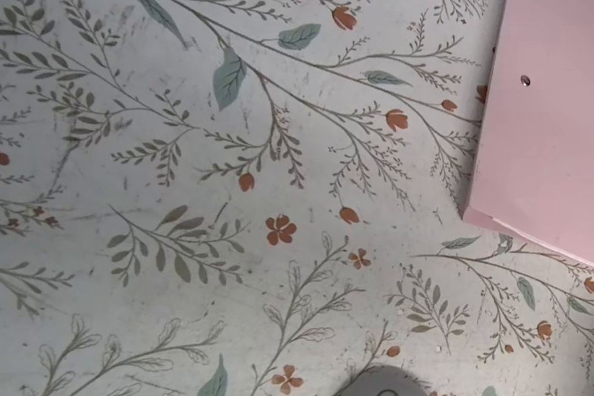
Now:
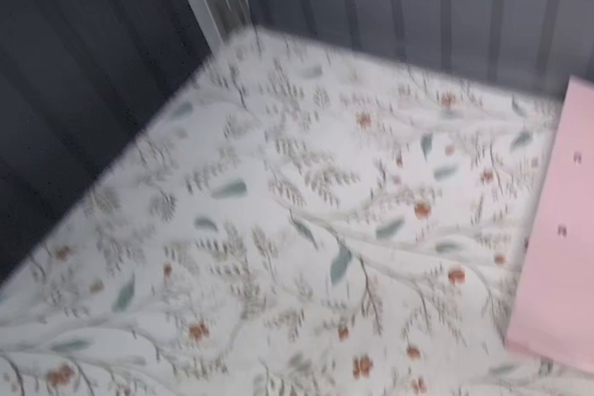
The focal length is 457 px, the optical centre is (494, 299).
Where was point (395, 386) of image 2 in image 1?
[329, 258]
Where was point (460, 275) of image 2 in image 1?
[401, 118]
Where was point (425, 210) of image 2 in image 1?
[348, 17]
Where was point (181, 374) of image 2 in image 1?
out of view
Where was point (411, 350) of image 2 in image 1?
[345, 212]
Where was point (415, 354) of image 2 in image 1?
[351, 217]
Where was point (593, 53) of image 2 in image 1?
out of view
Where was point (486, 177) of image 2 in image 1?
out of view
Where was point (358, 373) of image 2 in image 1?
[275, 237]
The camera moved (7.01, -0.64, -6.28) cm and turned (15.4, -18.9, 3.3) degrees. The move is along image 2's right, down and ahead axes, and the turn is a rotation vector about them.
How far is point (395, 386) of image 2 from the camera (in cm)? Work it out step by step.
Match in image 1: (329, 258)
Lens distortion: small
Corrected for the turn = (329, 258) rotated by (-15.4, 18.9, -3.3) degrees = (488, 387)
Shift in x = 488 - 395 = 93 px
Pixels from centre = 488 - 494 = -6 px
Depth = (focal length * move right - pixels from centre * move ahead) / shift = (457 * 7.01 - (-6) * (-6.28)) / 93 = (3203.57 - 37.68) / 93 = 3165.89 / 93 = 34.0 cm
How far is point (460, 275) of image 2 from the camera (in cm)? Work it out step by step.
Match in image 1: (401, 118)
Lens distortion: small, but non-square pixels can throw off triangulation
Depth by eye: about 39.3 cm
